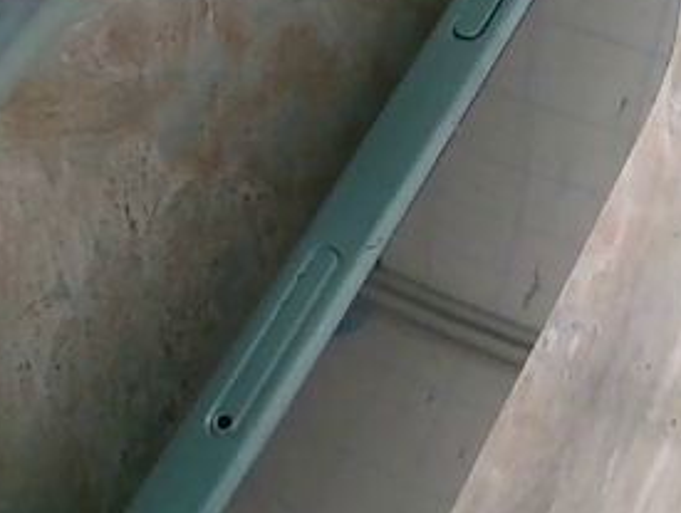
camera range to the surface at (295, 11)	102 millimeters
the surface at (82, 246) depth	86 millimeters
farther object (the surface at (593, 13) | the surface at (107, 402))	The surface at (593, 13)
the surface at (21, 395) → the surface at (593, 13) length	79 millimeters
